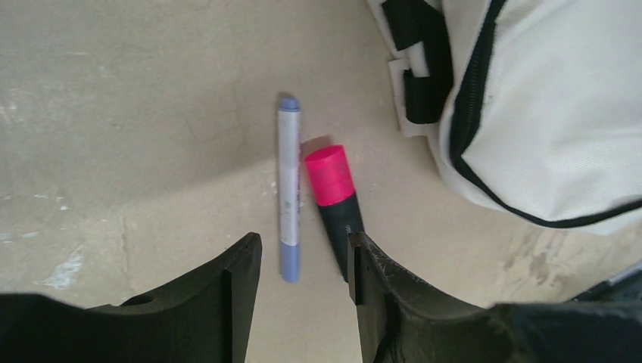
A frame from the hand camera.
Q1. To set a sponge in the same half of the image as the part of the bag at pixel 515,71, should the robot put it in the left or right half?
A1. Right.

Q2. Laying a cloth over one half of the frame, right or left, which half leaves the part of the bag at pixel 515,71 covered?
A2. Right.

Q3. Would turning the camera left swing it away from or toward the black zipper at pixel 469,101?
A3. Away from.

